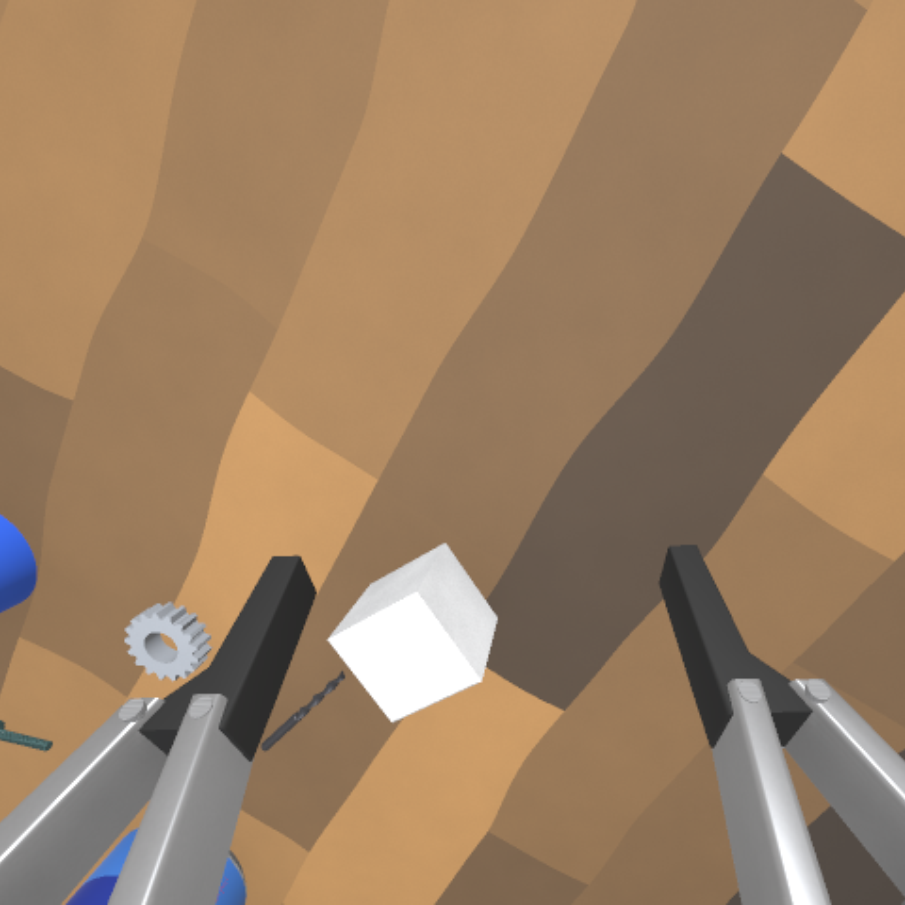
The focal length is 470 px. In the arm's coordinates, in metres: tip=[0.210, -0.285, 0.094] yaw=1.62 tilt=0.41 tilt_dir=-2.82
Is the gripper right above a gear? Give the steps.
Gear: at (159, 649)
Going straight down, the gripper lands at: (497, 539)
Offset right in the image: about -0.141 m
Offset up in the image: about -0.050 m
Image right, in the arm's axes = (cos(yaw), sin(yaw)) = (cos(1.62), sin(1.62)) = (-0.049, 0.999)
Image up, in the arm's axes = (-sin(yaw), cos(yaw)) = (-0.999, -0.049)
Move = offset right * image right + offset up * image up = -0.141 * (-0.049, 0.999) + (-0.050) * (-0.999, -0.049) = (0.057, -0.138) m
Goal = tip + move = (0.210, -0.285) + (0.057, -0.138) = (0.267, -0.423) m
Distance to move = sqrt(0.057^2 + (-0.138)^2) = 0.149 m
Lined up (within 0.02 m)? 0.149 >= 0.02, so no
